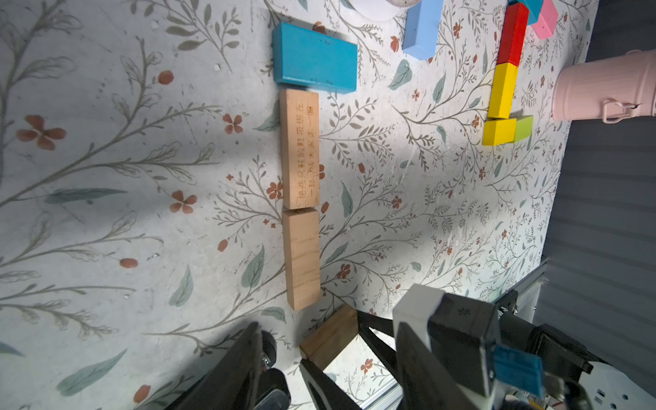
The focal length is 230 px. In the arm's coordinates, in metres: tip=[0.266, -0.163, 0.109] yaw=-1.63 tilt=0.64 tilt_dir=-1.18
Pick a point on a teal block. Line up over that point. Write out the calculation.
Teal block: at (314, 58)
Spot straight below the gripper: (258, 255)
Error right in the picture: about 0.039 m
Error up in the picture: about 0.125 m
Picture right, in the arm's axes = (cos(yaw), sin(yaw)) = (cos(-1.63), sin(-1.63)) = (-0.059, -0.998)
Picture up, in the arm's axes = (-sin(yaw), cos(yaw)) = (0.998, -0.059)
Move = error right * picture right + error up * picture up = 0.039 * (-0.059, -0.998) + 0.125 * (0.998, -0.059) = (0.122, -0.046) m
New position = tip + move = (0.266, -0.163) + (0.122, -0.046) = (0.388, -0.209) m
Length of the move = sqrt(0.122^2 + (-0.046)^2) = 0.130 m
Lined up before moving (within 0.02 m)? 0.130 >= 0.02, so no
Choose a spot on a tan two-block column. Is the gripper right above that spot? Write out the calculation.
Tan two-block column: at (300, 149)
Spot straight below the gripper: (258, 255)
Error right in the picture: about 0.028 m
Error up in the picture: about 0.072 m
Picture right, in the arm's axes = (cos(yaw), sin(yaw)) = (cos(-1.63), sin(-1.63)) = (-0.059, -0.998)
Picture up, in the arm's axes = (-sin(yaw), cos(yaw)) = (0.998, -0.059)
Move = error right * picture right + error up * picture up = 0.028 * (-0.059, -0.998) + 0.072 * (0.998, -0.059) = (0.070, -0.032) m
New position = tip + move = (0.266, -0.163) + (0.070, -0.032) = (0.336, -0.195) m
Length of the move = sqrt(0.070^2 + (-0.032)^2) = 0.077 m
Lined up (within 0.02 m)? 0.077 >= 0.02, so no
